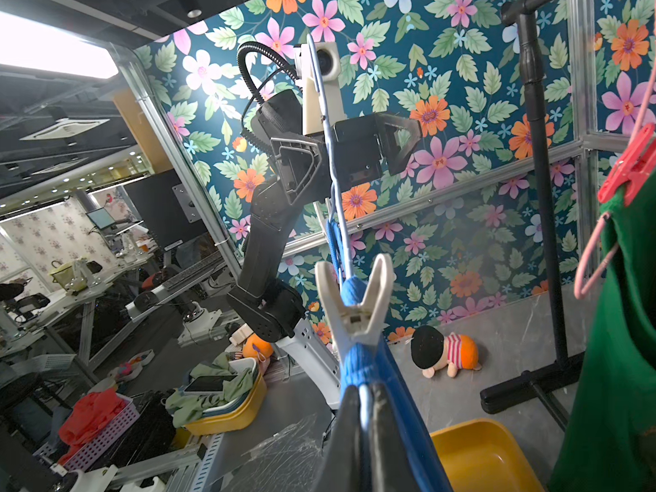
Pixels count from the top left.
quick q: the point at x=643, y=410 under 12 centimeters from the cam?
no
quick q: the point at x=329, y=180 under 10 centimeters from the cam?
no
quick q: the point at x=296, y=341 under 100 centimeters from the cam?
yes
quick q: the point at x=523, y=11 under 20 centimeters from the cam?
no
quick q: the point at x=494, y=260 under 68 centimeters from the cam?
no
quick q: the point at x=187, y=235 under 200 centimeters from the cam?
yes
